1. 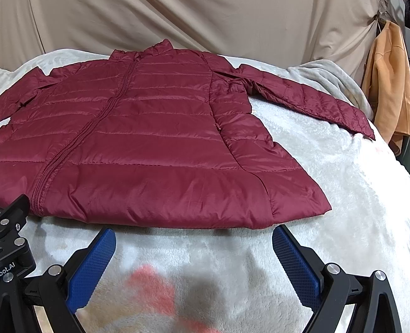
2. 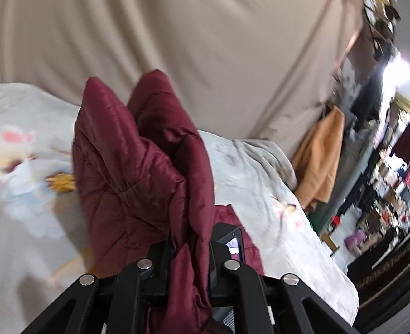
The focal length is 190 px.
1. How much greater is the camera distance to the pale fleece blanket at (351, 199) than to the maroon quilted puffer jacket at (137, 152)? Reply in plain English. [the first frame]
The gap is 24 millimetres.
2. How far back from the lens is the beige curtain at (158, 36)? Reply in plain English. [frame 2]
It's about 411 millimetres away.
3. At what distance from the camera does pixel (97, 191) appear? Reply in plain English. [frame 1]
The depth is 112 millimetres.
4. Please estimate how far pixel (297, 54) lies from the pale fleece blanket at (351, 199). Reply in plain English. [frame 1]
It's about 648 millimetres.
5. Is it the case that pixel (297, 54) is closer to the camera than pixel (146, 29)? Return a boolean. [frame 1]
False
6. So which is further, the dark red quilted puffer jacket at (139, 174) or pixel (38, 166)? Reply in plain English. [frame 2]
Pixel (38, 166) is more distant.
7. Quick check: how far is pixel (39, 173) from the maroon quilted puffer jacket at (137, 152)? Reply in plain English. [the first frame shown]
They're about 87 millimetres apart.
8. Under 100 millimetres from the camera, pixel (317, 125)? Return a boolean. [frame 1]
False
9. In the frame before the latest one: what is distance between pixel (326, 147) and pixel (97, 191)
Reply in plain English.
About 312 millimetres apart.
